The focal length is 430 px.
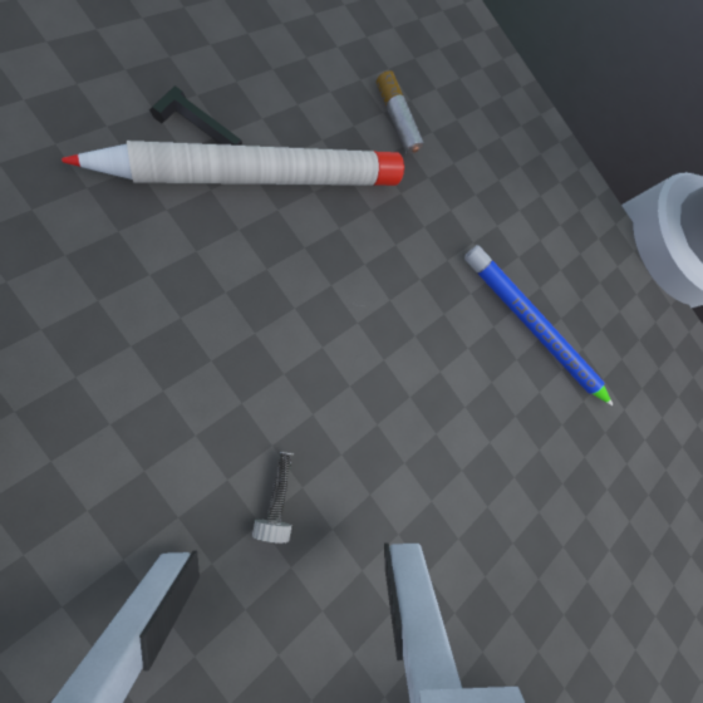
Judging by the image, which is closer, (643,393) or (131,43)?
(131,43)

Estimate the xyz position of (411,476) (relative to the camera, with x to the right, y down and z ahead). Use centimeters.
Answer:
(2.8, 5.8, 19.8)

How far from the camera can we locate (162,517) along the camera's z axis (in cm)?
16.1

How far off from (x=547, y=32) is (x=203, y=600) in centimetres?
203.2

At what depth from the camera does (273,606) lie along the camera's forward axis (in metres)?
0.167

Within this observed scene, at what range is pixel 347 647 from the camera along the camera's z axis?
0.173 meters

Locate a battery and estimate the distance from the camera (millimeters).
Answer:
[399,112], 229 millimeters

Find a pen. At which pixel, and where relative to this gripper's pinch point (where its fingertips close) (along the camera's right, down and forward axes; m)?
(536, 323), offset (0.121, -0.089, 0.080)

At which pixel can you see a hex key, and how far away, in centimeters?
(192, 114), 19.2 centimeters

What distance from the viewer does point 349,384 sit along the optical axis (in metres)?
0.197

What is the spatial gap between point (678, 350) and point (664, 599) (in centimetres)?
14.9

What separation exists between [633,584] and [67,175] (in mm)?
335

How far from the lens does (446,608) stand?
0.190 m

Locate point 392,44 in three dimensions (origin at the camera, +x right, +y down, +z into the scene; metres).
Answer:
(0.024, -0.180, 0.250)

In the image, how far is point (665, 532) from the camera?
242mm

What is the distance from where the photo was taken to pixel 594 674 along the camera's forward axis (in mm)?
208

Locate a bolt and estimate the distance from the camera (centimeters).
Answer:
(273, 524), 16.4 centimeters

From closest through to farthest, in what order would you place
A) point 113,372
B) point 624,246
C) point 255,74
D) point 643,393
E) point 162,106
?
point 113,372 → point 162,106 → point 255,74 → point 643,393 → point 624,246

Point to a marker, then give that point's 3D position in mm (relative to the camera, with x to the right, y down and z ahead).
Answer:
(242, 165), at (-47, -81, 186)

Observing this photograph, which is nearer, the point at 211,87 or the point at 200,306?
the point at 200,306

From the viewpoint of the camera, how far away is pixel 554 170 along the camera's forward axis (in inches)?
10.80

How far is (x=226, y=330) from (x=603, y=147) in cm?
179.5
